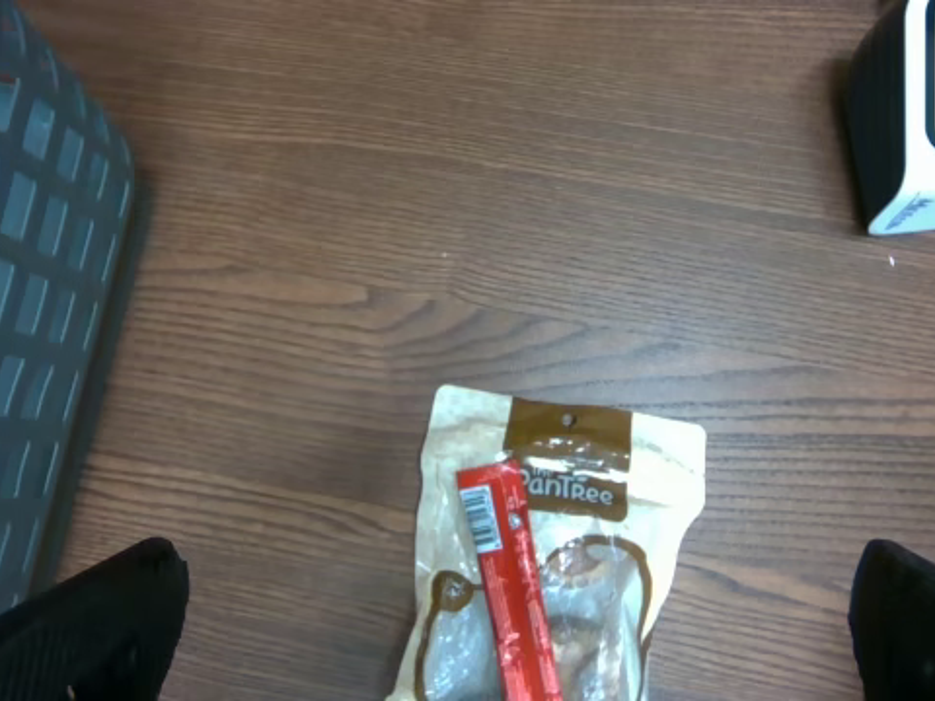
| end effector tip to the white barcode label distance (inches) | 9.3 |
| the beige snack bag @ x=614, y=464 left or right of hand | right |
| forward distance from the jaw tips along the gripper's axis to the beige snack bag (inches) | 8.4 |
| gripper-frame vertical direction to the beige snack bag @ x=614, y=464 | down |
